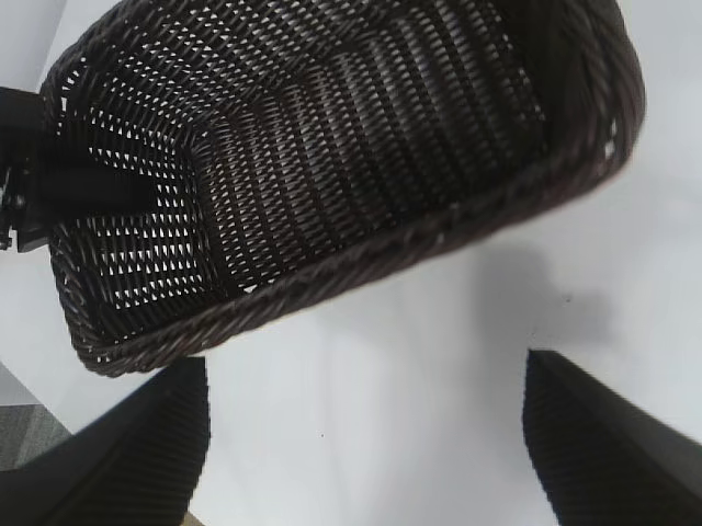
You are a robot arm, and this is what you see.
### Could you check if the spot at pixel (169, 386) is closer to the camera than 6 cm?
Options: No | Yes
No

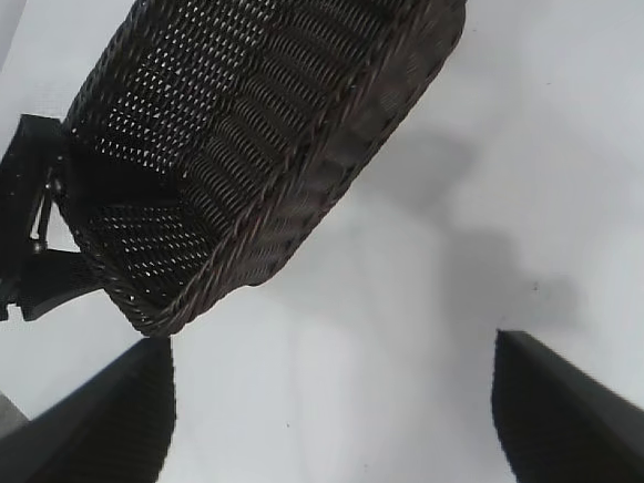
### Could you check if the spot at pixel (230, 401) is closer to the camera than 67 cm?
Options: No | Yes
Yes

